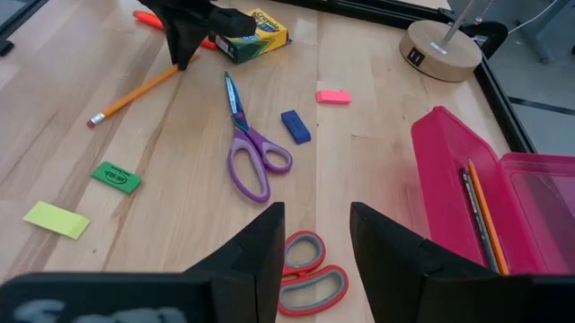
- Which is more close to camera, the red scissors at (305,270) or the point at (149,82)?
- the red scissors at (305,270)
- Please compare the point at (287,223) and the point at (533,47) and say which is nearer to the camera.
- the point at (287,223)
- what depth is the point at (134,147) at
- 12.6 in
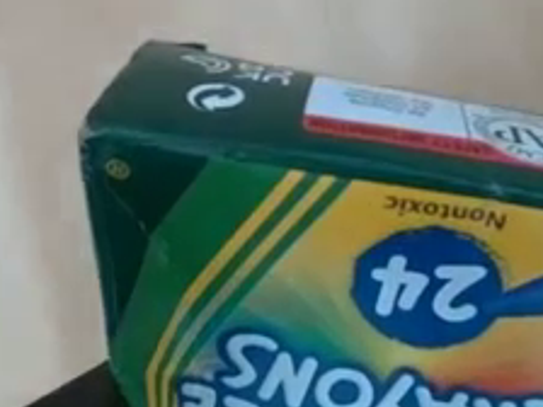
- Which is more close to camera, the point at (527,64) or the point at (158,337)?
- the point at (158,337)
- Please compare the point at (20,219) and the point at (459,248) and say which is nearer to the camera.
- the point at (459,248)
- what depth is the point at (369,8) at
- 5.9 in
